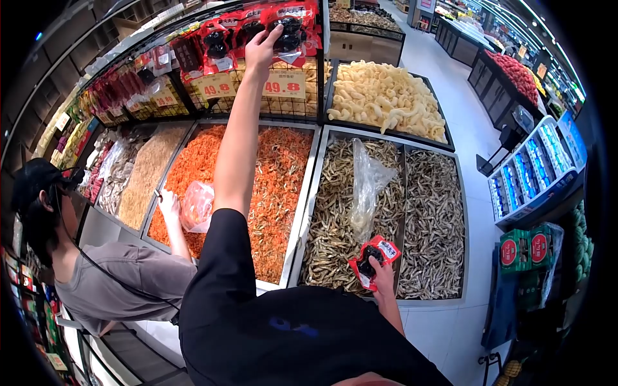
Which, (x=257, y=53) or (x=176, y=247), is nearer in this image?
(x=257, y=53)

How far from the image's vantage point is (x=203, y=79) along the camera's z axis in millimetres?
799

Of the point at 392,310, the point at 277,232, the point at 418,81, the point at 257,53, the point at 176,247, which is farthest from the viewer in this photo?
the point at 418,81

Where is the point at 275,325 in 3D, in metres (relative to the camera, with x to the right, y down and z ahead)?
(-0.029, 0.178, 0.225)

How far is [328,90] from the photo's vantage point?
1112 millimetres

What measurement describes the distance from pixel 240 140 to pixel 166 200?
429 millimetres

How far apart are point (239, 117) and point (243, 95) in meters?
0.05

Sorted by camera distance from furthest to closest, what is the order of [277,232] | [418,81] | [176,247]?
[418,81]
[277,232]
[176,247]

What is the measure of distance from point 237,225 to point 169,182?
756mm

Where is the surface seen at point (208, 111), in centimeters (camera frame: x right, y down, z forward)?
(-58.8, -54.5, 112.7)

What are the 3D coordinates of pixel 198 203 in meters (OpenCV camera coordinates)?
(-0.406, 0.037, 0.744)

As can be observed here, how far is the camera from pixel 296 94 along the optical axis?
82.9cm

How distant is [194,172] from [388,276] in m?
0.89

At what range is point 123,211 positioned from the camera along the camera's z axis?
34.11 inches

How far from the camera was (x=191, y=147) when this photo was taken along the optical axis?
847 mm

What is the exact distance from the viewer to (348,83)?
1.06 metres

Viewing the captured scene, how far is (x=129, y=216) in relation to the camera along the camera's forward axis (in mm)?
840

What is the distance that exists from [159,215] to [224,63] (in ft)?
2.56

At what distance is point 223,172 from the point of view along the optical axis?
13.19 inches

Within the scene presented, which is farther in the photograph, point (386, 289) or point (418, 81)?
point (418, 81)

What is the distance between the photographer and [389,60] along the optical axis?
2.11m

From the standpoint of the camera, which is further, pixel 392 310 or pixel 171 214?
pixel 171 214

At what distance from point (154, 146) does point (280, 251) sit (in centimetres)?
96.9
